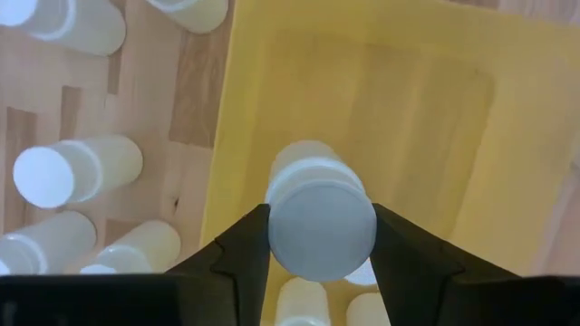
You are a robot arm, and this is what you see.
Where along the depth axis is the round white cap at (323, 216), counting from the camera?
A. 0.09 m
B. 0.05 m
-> A.
